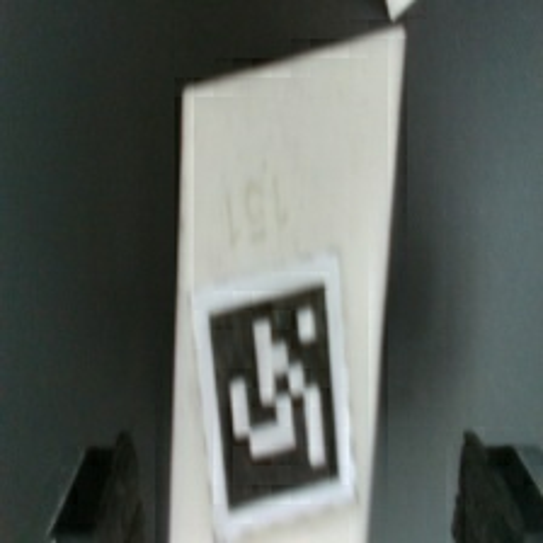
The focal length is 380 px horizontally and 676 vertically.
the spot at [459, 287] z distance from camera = 10.3 centimetres
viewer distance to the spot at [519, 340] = 10.6 centimetres
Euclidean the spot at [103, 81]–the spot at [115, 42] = 0.6 centimetres
